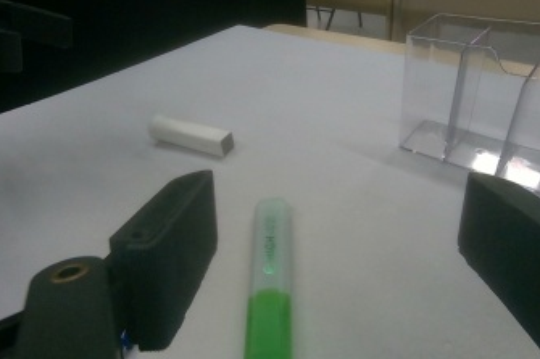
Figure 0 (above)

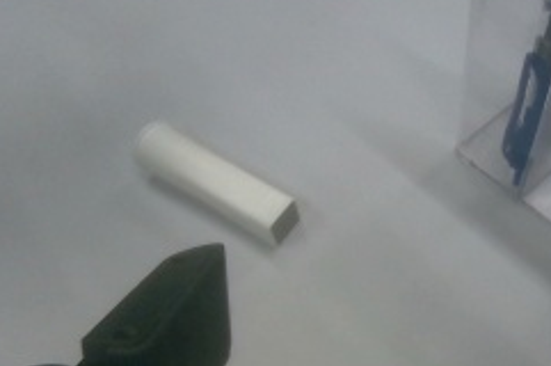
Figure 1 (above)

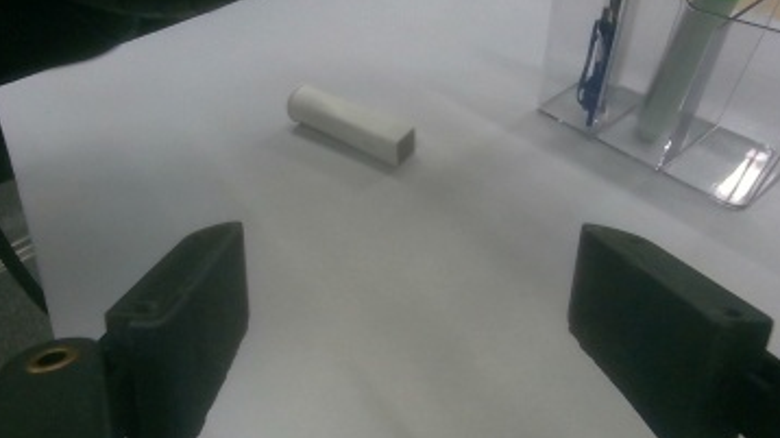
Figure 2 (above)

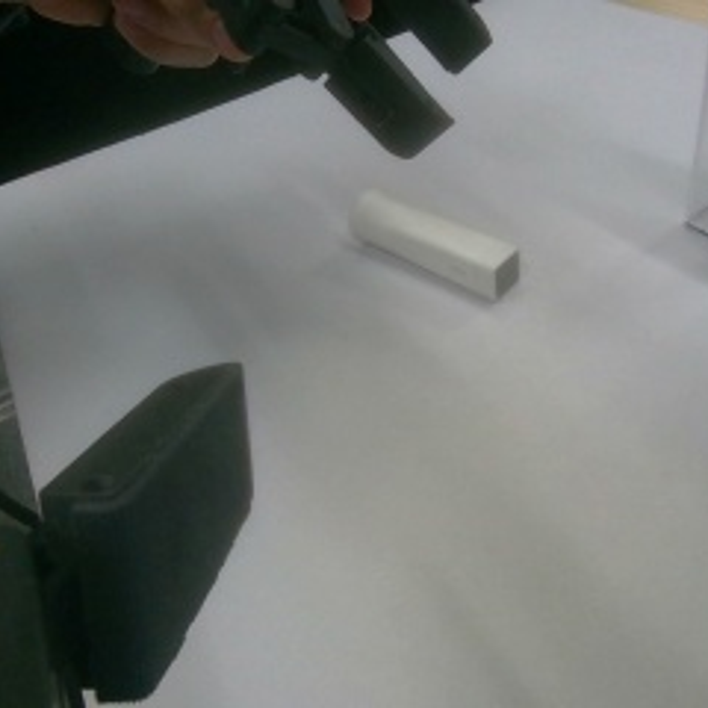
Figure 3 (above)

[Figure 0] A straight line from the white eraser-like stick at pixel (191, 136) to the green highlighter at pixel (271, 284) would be 0.183 m long.
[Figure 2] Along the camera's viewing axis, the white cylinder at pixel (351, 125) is 0.286 m out.
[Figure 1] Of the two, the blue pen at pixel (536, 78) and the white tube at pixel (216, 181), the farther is the white tube.
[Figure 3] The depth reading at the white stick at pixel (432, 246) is 0.291 m.
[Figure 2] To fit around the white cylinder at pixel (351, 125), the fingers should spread 0.025 m.
